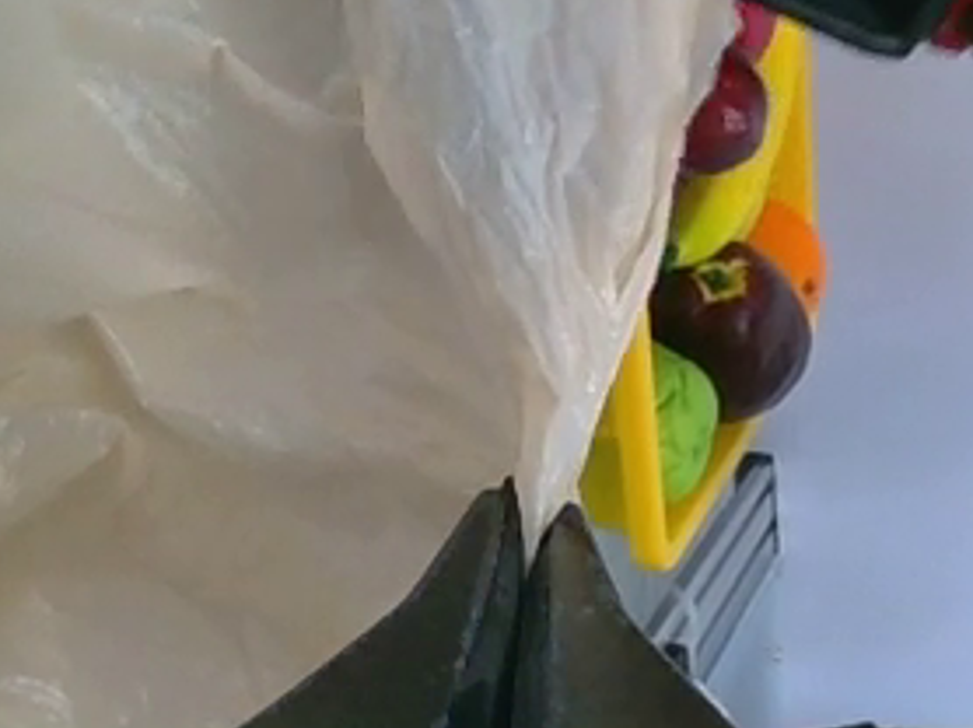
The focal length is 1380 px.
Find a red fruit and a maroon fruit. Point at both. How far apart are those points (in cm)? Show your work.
Red fruit: pixel (740, 134), depth ≈ 51.5 cm
Maroon fruit: pixel (729, 316), depth ≈ 55.7 cm
Difference in the image plane ≈ 6.7 cm
Depth difference = 55.7 − 51.5 = 4.2 cm
Distance = √(difference in the image plane² + depth difference²) = √(6.7² + 4.2²) = 7.9 cm
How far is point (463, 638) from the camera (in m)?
0.101
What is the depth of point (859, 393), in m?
0.842
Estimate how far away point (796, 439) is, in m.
0.871
